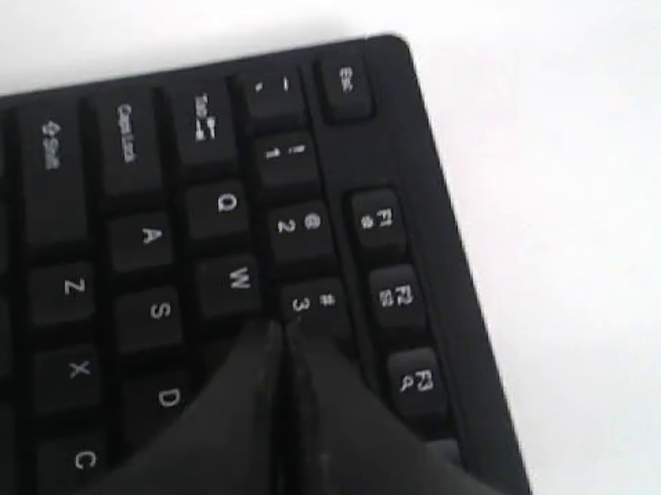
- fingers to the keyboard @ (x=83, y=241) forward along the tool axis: 5.0 cm.
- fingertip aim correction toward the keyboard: Left: 4.6 cm / up: 1.1 cm.
